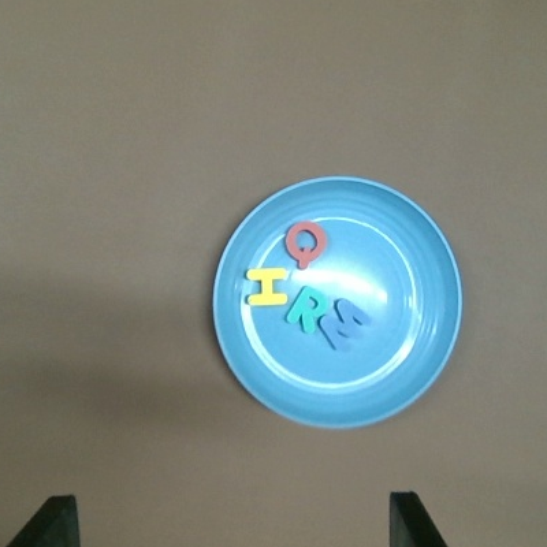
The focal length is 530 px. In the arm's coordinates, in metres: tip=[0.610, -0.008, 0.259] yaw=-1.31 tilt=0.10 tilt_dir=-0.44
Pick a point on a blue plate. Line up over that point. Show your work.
Blue plate: pixel (338, 297)
Going straight down, the gripper lands at: (231, 373)
Offset right in the image ≈ 0.087 m
Offset up in the image ≈ 0.056 m
Image right, in the arm's axes = (cos(yaw), sin(yaw)) = (cos(-1.31), sin(-1.31)) = (0.258, -0.966)
Image up, in the arm's axes = (-sin(yaw), cos(yaw)) = (0.966, 0.258)
Move = offset right × image right + offset up × image up = 0.087 × (0.258, -0.966) + 0.056 × (0.966, 0.258) = (0.077, -0.070) m
Target = tip + move = (0.610, -0.008) + (0.077, -0.070) = (0.687, -0.078) m
Length of the move = √(0.077² + (-0.070)²) = 0.104 m
Lined up before the move (within 0.02 m)? 0.104 ≥ 0.02, so no
